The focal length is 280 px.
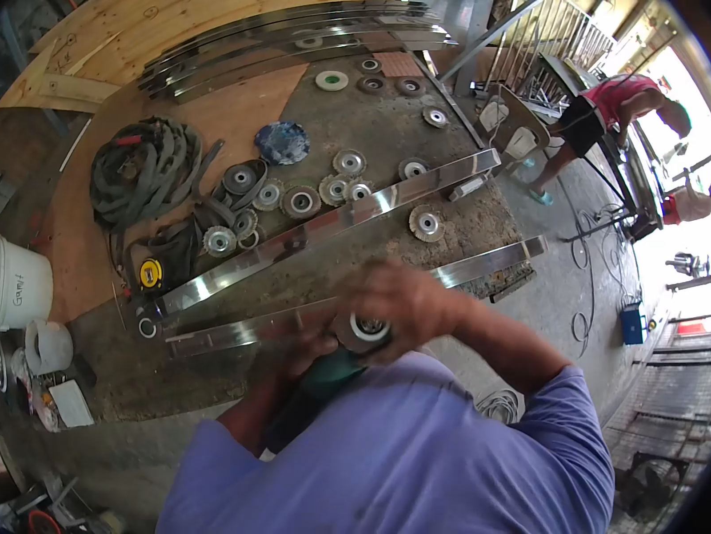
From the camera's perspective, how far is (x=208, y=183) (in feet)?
1.94

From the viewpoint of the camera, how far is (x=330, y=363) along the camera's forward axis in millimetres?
343

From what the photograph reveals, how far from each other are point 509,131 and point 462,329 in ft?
3.88

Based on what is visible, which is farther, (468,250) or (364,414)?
(468,250)

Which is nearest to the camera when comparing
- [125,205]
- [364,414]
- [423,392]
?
[364,414]

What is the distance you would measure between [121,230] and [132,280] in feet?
0.46

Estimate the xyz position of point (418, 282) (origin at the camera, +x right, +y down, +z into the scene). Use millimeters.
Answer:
(74, 18, 316)

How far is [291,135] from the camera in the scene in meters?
0.64

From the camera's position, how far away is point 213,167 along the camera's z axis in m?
0.60

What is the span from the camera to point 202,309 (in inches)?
21.43

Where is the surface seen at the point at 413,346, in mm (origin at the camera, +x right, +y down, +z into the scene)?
(68, 92, 305)

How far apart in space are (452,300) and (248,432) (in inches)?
12.95

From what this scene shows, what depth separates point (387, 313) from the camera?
295mm

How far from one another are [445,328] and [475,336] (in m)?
0.05

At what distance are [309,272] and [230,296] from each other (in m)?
0.19

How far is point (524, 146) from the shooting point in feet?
4.13

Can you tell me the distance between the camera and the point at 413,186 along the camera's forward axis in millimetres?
2402

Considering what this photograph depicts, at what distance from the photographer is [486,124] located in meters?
1.26

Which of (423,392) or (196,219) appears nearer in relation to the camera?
(423,392)

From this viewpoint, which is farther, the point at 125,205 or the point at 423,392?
the point at 125,205

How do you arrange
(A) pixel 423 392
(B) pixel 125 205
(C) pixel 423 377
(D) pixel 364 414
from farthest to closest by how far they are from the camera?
(B) pixel 125 205
(C) pixel 423 377
(A) pixel 423 392
(D) pixel 364 414

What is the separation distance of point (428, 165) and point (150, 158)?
707 millimetres

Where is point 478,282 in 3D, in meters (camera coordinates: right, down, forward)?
(0.309, 0.037, 0.637)
